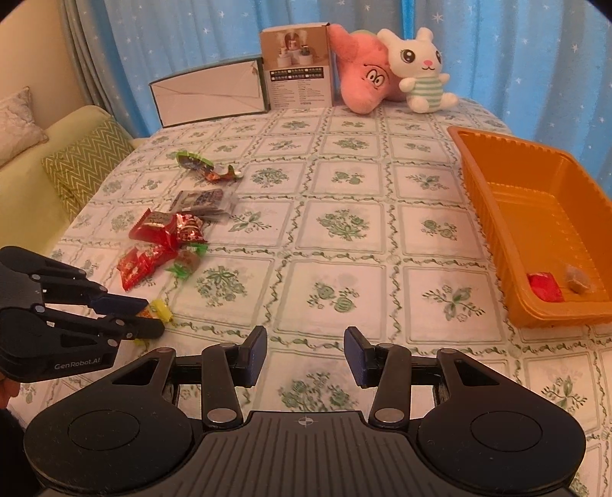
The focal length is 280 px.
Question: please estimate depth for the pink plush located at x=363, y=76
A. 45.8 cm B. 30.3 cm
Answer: A. 45.8 cm

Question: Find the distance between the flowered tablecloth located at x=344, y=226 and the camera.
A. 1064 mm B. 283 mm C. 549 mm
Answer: B. 283 mm

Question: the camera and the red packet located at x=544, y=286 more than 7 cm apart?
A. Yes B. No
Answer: A. Yes

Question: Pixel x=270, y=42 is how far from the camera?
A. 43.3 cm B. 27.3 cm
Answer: A. 43.3 cm

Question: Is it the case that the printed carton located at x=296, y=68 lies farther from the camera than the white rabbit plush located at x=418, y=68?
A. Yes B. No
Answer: A. Yes

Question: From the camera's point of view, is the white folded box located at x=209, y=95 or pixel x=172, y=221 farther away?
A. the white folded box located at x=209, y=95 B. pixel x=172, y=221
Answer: A. the white folded box located at x=209, y=95

